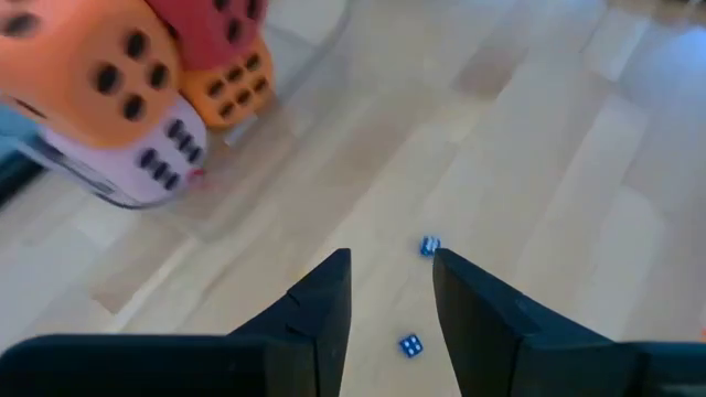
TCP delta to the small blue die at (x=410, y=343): Right 3.2 cm, then down 14.1 cm, then forward 12.4 cm.
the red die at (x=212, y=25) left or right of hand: Left.
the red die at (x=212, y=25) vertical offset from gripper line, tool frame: Up 8.2 cm.
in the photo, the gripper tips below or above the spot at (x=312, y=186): Below.
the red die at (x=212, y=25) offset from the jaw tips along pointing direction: 14.0 cm.
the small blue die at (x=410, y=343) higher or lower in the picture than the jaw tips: Lower.
